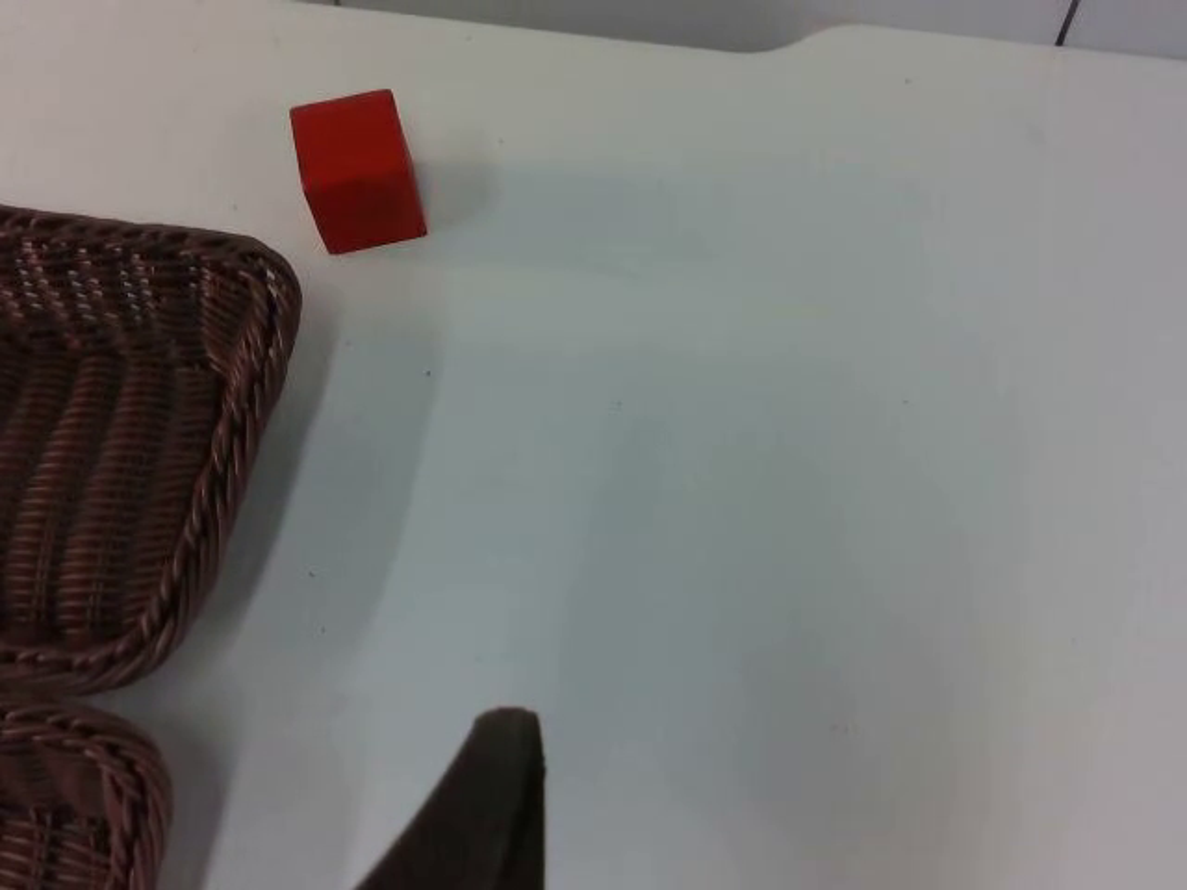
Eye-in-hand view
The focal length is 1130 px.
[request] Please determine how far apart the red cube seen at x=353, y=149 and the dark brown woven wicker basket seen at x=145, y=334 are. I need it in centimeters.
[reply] 12.4 cm
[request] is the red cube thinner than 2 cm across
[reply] no
